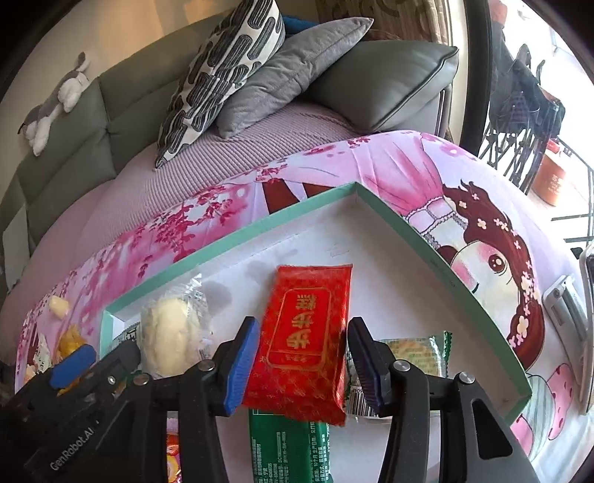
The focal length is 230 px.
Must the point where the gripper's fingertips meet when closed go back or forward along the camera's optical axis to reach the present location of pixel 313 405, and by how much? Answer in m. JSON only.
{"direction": "back", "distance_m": 0.039}

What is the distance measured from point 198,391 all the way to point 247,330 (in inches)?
1.61

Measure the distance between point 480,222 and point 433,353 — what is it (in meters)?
0.160

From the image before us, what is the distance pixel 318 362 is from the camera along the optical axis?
0.349ft

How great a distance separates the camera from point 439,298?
14.4 cm

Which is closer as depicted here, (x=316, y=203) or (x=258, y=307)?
(x=258, y=307)

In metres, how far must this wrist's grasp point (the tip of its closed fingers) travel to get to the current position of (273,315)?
0.023

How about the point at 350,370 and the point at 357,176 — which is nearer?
the point at 350,370

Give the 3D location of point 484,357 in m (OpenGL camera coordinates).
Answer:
(0.126, -0.066, -0.109)

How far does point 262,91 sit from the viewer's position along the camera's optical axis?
34.7 centimetres

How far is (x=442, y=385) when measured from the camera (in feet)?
0.210

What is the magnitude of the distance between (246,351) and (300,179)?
0.223 metres

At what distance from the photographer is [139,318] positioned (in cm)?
18.6

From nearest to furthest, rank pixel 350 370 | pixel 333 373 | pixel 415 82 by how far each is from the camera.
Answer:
pixel 333 373
pixel 350 370
pixel 415 82

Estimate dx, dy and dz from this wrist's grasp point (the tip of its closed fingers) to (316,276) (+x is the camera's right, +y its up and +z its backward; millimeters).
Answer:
(10, 26, -33)

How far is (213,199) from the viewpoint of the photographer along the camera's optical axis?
0.274 m

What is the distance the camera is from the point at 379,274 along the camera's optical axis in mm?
171

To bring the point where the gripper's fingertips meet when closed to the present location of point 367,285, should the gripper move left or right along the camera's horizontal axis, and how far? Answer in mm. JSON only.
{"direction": "right", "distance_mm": 49}

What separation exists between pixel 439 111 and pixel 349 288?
0.477m

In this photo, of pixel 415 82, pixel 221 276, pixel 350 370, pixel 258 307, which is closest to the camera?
pixel 350 370

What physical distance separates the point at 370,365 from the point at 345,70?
0.498m

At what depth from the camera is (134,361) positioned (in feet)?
0.362

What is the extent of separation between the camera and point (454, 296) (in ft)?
0.438

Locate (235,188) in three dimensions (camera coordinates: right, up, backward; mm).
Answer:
(-86, 95, -278)

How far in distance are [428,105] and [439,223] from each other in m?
0.331

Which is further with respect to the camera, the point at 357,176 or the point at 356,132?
the point at 356,132

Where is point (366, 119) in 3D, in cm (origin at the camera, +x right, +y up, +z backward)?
(11.6, 25.0, -33.3)
